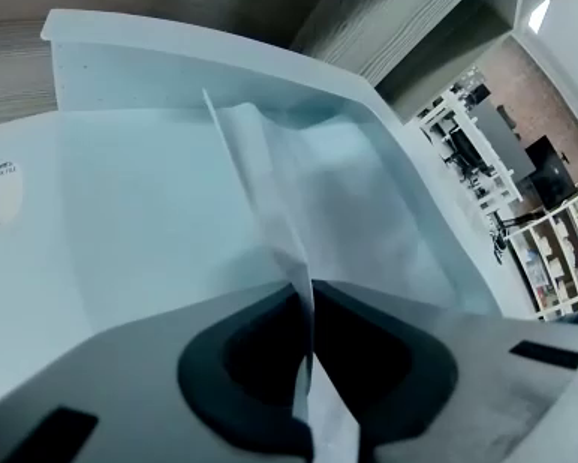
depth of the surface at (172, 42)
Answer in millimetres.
Approximately 66 millimetres.

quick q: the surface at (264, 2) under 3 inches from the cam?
No

